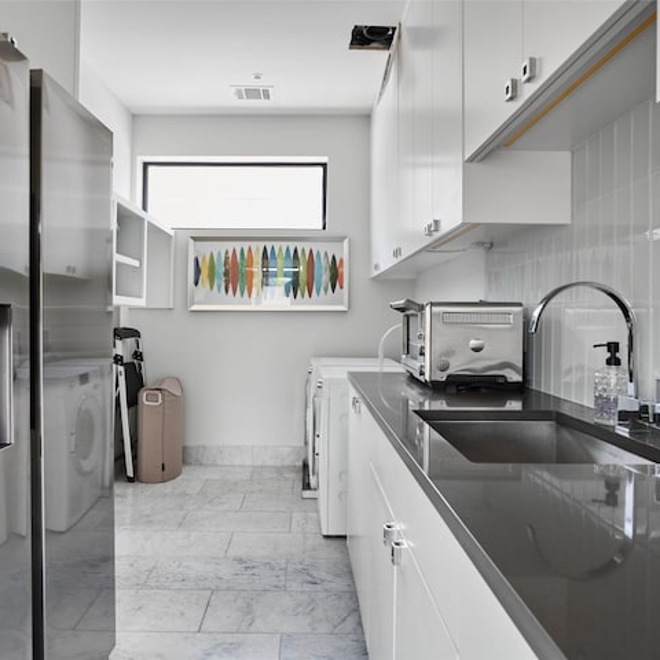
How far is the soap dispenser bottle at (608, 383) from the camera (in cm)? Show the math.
Opposite edges: (611, 341), (611, 426)
Actual size ≈ 20.8 cm
Apparent size = 426 - 341 = 85 px
Focal length ≈ 580 px
Depth = focal length * actual size / apparent size = 580 * 20.8 / 85 = 141.9 cm
